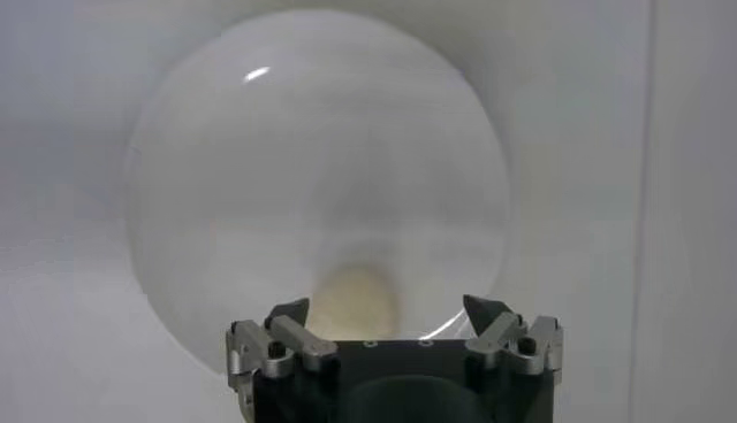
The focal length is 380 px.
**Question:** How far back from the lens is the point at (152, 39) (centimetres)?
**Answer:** 30.0 cm

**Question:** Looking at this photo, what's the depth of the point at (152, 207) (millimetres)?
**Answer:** 298 mm

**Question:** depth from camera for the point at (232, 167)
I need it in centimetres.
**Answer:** 31.1 cm

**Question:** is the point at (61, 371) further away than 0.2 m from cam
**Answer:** Yes

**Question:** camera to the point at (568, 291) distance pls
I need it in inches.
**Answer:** 14.9 in

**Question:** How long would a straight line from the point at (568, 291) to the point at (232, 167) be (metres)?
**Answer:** 0.339 m

